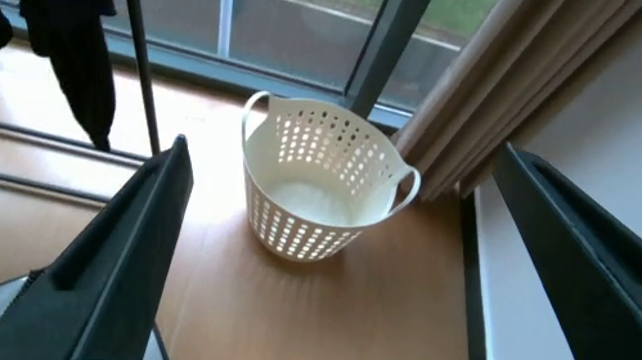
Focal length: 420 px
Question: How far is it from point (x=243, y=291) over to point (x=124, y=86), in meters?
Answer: 0.79 m

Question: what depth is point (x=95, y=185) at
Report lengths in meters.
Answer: 1.19 m

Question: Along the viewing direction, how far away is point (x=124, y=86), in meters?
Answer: 1.36 m

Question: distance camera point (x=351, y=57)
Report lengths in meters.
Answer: 1.44 m

